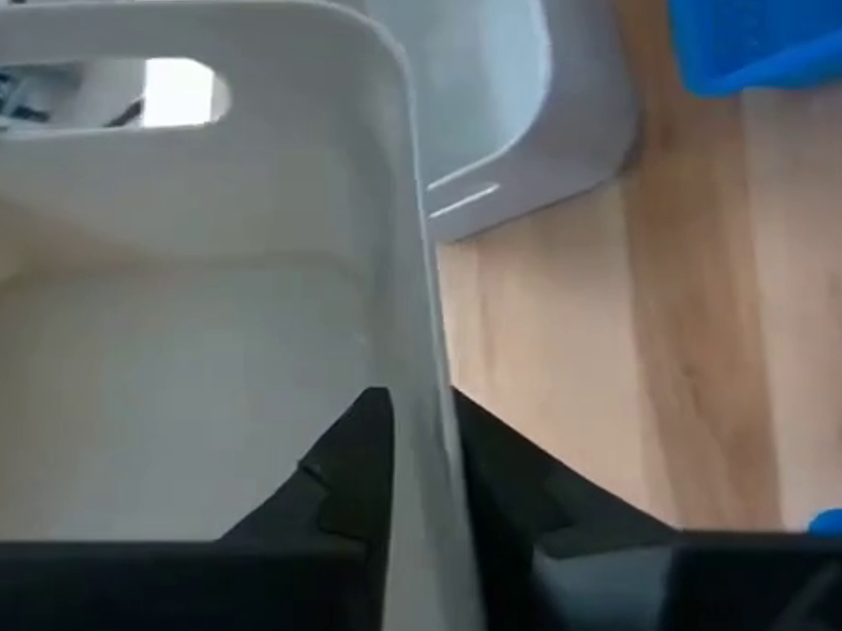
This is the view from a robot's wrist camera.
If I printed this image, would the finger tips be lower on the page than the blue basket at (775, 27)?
Yes.
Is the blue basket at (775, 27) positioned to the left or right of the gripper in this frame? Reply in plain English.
In this image, the blue basket at (775, 27) sits on the gripper's right.
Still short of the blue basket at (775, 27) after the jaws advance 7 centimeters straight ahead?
Yes.
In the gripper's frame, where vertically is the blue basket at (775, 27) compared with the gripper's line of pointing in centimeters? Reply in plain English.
To bring the jaws onto the blue basket at (775, 27) vertically in the wrist view, the gripper should travel 7.6 centimeters up.
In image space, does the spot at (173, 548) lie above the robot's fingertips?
No.
